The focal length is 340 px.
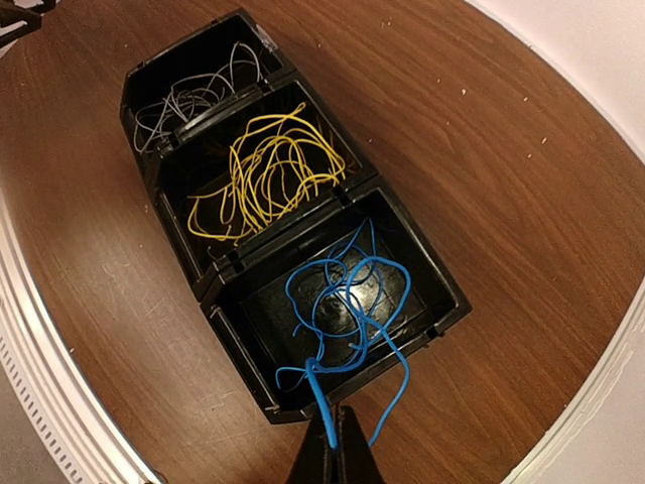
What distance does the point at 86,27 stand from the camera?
41.6 cm

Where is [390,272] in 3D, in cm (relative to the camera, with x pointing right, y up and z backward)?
(5.7, -3.0, -30.6)

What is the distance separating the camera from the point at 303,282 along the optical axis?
306 millimetres

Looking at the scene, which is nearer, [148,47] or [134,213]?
[134,213]

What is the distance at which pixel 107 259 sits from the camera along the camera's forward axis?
32.0 cm

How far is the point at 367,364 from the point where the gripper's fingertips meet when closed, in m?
0.14

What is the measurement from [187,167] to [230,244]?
0.267 feet

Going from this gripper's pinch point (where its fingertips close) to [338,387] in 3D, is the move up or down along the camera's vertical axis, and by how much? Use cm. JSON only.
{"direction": "down", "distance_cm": 4.4}

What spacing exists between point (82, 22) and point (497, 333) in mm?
791

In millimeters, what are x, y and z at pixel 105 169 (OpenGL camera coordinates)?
(-267, 84, -345)

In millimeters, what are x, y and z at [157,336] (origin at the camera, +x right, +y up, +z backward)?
(-168, -95, -301)

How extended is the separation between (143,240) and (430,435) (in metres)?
0.34

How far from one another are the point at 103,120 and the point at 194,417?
37.6 centimetres

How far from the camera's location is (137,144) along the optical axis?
11.68 inches

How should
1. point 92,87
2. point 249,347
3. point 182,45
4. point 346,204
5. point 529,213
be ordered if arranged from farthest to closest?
point 92,87 > point 529,213 > point 182,45 > point 249,347 > point 346,204

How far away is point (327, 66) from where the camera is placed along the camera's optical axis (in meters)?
0.36

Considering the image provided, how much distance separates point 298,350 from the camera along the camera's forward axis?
29.3 cm

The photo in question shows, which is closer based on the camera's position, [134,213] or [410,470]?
[410,470]

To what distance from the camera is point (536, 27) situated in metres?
0.36

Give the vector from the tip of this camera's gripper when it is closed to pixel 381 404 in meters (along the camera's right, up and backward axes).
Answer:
(0.047, -0.095, -0.191)

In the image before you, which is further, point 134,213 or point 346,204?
point 134,213

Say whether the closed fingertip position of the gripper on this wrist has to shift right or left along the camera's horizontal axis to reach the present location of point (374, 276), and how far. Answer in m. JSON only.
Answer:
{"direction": "right", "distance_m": 0.041}

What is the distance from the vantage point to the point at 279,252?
24.3 cm

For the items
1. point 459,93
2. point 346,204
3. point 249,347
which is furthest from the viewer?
point 459,93

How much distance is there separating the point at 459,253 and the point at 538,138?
18.3cm

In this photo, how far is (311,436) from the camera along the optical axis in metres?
0.07

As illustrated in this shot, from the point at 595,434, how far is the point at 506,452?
123mm
